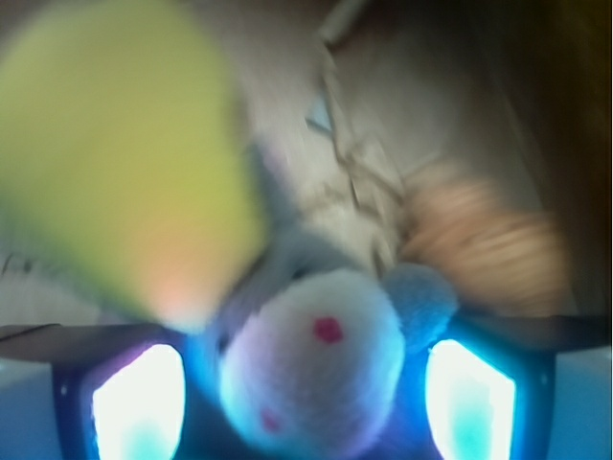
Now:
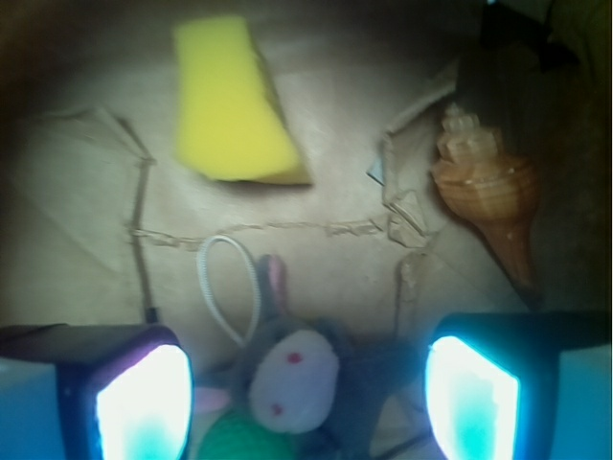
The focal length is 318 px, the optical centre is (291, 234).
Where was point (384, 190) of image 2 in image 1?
[335, 138]
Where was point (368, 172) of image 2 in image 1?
[307, 117]
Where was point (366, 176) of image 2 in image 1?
[306, 125]
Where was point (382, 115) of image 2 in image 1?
[313, 42]
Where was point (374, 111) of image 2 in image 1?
[302, 38]
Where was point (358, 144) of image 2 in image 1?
[287, 83]
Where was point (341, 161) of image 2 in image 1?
[266, 109]
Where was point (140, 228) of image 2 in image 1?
out of view
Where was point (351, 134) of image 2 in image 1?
[274, 72]
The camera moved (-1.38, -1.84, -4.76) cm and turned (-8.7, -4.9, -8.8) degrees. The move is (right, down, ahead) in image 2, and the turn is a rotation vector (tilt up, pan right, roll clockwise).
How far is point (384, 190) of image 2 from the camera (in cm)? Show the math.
In image 1: (335, 138)
Lens distortion: small
With the camera's turn undone = (335, 138) rotated by (8.7, 4.9, 8.8) degrees = (386, 91)
Parallax in y = 91 - 190 = -99 px
Pixels from centre = 91 - 234 = -143 px
Depth = (focal length × move down - pixels from centre × move ahead) / parallax = (318 × (-1.84) - (-143) × (-4.76)) / (-99) = (-585.12 - 680.68) / (-99) = -1265.8 / (-99) = 12.8 cm
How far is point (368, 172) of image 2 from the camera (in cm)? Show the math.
In image 1: (307, 117)
Lens distortion: small
With the camera's turn undone = (307, 117) rotated by (8.7, 4.9, 8.8) degrees = (360, 63)
Parallax in y = 63 - 172 = -109 px
Pixels from centre = 63 - 234 = -171 px
Depth = (focal length × move down - pixels from centre × move ahead) / parallax = (318 × (-1.84) - (-171) × (-4.76)) / (-109) = (-585.12 - 813.96) / (-109) = -1399.08 / (-109) = 12.8 cm
